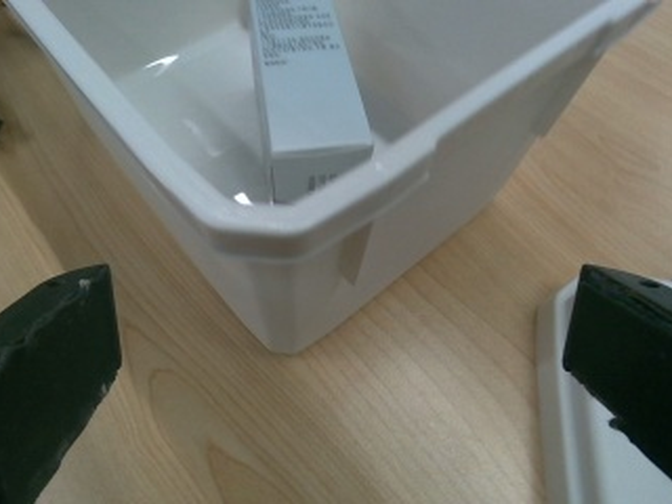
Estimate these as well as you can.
estimated depth of the carton at (307, 85): 168 mm
range to the surface at (465, 232): 248 mm
the surface at (624, 410) camera depth: 76 mm
the surface at (561, 408) camera distance: 190 mm
depth of the surface at (305, 383): 205 mm
